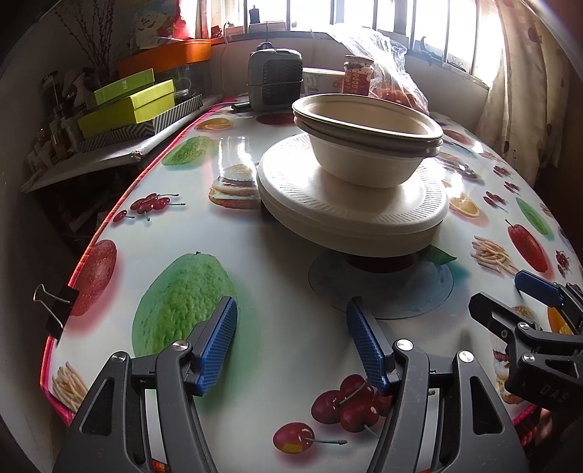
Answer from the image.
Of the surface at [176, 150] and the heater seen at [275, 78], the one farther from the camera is the heater seen at [275, 78].
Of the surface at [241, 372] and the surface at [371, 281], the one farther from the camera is the surface at [371, 281].
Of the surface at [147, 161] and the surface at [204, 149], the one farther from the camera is the surface at [147, 161].
